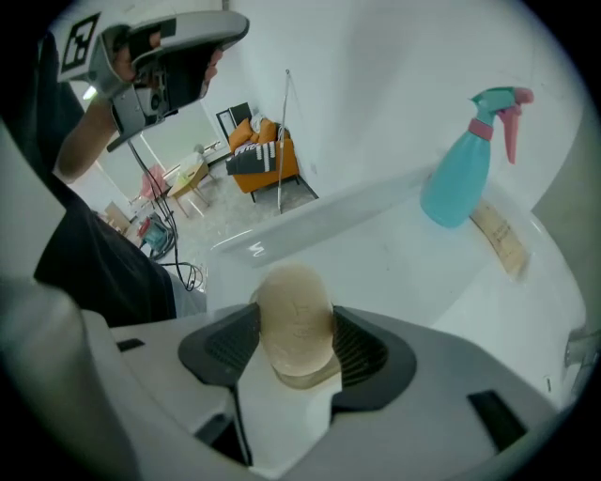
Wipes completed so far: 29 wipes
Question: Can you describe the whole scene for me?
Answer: A gripper with black fingertips holds a pale, rounded object over a glossy white basin or counter, where a spray bottle stands near a beige item. On the left, a person in dark clothing holds up another device. Beyond them is a room with an orange seat, a small table and some cables on the floor.

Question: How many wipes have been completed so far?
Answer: 29 wipes

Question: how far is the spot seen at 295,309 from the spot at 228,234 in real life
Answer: About 153.0 centimeters.

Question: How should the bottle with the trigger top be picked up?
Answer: Grip it firmly around its body and keep it upright, without squeezing the trigger.

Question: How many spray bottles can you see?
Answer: Just one

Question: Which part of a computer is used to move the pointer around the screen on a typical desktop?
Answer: The mouse

